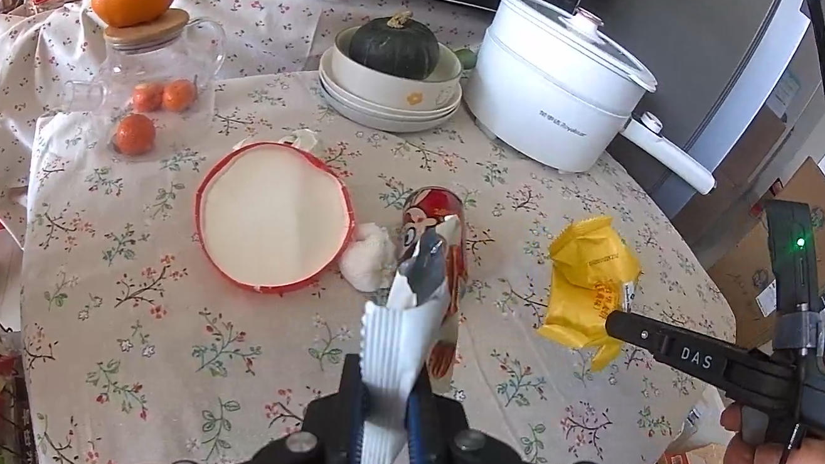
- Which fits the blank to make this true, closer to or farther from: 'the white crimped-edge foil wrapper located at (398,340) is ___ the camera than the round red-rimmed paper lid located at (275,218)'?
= closer to
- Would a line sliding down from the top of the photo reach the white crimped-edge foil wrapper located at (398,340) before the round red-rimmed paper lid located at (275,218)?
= no
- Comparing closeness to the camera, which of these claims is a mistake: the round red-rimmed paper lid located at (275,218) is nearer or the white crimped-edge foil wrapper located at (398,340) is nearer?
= the round red-rimmed paper lid is nearer
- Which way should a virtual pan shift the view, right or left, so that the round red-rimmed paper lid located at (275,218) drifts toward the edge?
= right
